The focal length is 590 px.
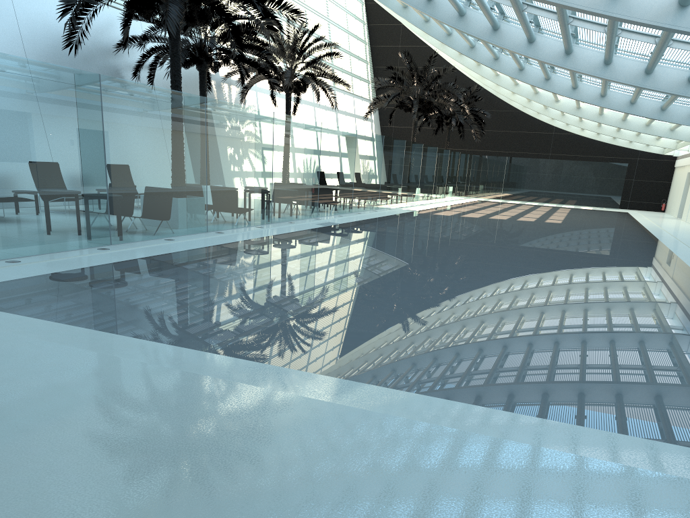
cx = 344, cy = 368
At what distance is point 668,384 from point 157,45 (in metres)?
20.7

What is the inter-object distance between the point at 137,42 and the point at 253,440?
20.1 meters

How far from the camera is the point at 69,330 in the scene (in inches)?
212

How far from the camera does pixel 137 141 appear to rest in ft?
33.4

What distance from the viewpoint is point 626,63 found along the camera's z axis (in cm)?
1397

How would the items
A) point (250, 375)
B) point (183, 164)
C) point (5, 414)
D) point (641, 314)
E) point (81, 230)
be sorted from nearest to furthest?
1. point (5, 414)
2. point (250, 375)
3. point (641, 314)
4. point (81, 230)
5. point (183, 164)

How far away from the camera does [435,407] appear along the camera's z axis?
4180 mm

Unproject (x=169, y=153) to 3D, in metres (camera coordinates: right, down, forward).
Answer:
(-3.28, -4.02, 10.99)

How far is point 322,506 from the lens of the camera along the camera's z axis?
2.81m

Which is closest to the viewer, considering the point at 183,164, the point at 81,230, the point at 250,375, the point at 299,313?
the point at 250,375

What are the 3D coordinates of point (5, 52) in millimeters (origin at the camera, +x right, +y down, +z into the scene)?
(-8508, -7921, 14732)

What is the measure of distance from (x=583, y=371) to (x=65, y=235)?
7.82 m

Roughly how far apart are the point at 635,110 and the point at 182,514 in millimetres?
21531

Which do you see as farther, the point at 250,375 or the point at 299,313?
the point at 299,313

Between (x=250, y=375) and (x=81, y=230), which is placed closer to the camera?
(x=250, y=375)

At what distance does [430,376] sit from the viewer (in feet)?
15.8

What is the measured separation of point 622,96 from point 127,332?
1971cm

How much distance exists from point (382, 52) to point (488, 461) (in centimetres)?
4208

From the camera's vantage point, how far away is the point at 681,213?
100 feet

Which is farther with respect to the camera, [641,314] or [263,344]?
[641,314]

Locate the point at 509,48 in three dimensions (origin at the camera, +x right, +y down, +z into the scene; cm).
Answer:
(413, -804, 1480)

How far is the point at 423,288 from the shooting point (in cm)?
839

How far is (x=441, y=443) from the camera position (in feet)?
11.6
